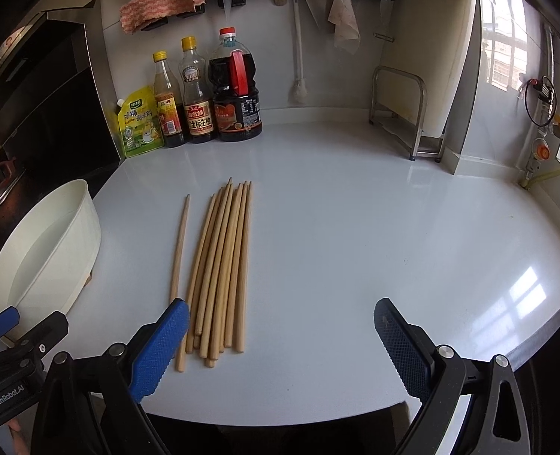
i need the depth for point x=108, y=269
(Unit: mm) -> Point x=108, y=269 is at a depth of 237mm.
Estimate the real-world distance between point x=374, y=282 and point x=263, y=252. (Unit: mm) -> The distance separating point x=374, y=282 and point x=263, y=252 is roughly 118mm.
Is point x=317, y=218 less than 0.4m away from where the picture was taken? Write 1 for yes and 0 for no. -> 1
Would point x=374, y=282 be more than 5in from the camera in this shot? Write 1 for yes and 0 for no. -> 1
